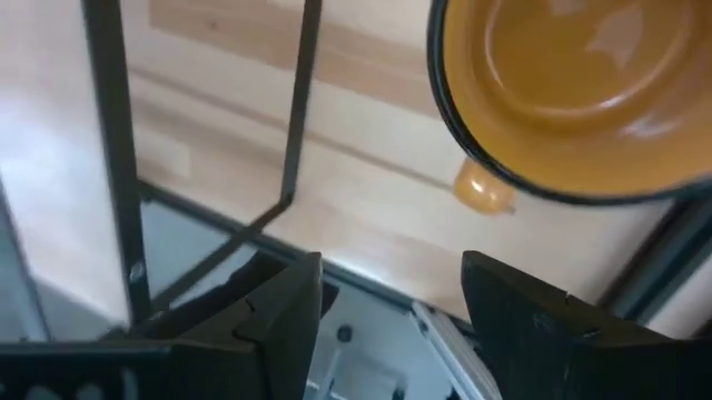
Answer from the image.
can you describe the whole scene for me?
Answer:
dark gripper fingers reach in from the bottom of the view, over a light wooden surface with a black metal frame on the left. a shiny orange-brown bowl with a black rim is at the upper right, cut off by the edge of the photo, and a small glossy orange thing sits by its rim. the picture is a bit blurry.
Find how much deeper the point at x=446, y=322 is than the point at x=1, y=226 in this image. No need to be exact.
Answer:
The gap is 0.11 m.
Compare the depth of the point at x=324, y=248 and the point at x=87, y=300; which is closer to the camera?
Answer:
The point at x=87, y=300 is closer to the camera.
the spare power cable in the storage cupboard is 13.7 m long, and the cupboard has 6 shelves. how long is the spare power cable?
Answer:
the spare power cable is 13.7 m long.
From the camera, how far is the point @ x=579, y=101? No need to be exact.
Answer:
Estimated at 0.19 m.
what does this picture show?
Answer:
it's a blurry close-up of a gripper near an orange-brown, black-rimmed bowl over a light wooden surface, with a black metal frame to the left.
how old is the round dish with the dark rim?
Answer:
i can't tell how old it is from a photo.
